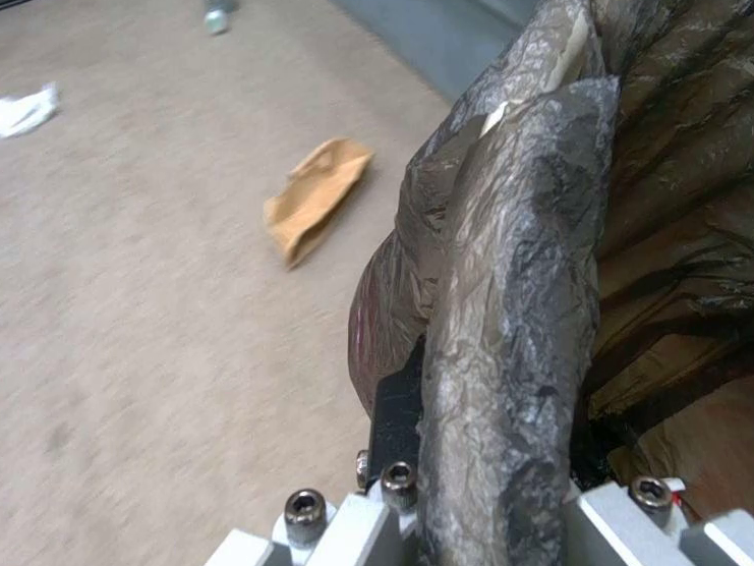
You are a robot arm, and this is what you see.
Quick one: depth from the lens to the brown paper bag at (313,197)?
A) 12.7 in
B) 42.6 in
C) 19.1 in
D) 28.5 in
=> D
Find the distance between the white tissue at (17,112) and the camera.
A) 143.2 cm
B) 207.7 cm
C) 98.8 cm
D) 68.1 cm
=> C
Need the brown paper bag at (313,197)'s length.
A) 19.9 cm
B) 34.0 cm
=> A
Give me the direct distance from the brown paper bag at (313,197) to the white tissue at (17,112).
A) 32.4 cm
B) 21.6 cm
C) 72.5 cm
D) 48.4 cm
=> C
